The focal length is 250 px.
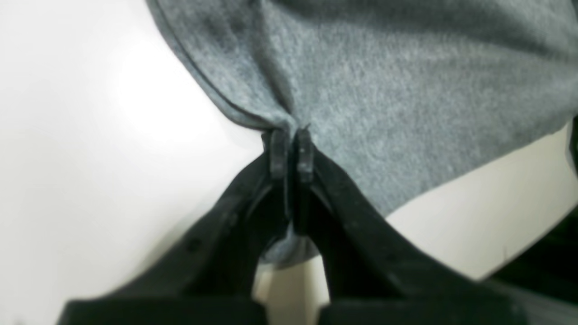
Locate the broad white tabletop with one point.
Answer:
(90,158)

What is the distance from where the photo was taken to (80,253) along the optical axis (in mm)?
107

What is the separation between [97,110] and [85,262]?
0.067 metres

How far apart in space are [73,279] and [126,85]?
0.292 feet

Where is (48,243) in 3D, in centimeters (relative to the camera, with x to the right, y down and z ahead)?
(-10.5, 3.4, 10.3)

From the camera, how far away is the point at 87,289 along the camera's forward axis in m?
0.108

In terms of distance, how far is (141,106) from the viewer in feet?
0.367

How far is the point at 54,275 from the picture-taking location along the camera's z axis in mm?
104

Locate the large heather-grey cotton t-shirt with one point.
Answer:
(384,85)

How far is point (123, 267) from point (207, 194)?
0.049 metres

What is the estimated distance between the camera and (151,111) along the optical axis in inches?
4.46

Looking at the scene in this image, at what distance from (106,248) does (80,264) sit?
0.039ft

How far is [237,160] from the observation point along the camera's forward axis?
0.126 m

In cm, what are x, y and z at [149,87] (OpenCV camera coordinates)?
(-6.7, -3.6, 11.3)

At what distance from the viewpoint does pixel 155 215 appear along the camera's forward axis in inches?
4.53

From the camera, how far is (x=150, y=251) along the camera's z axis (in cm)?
11.5
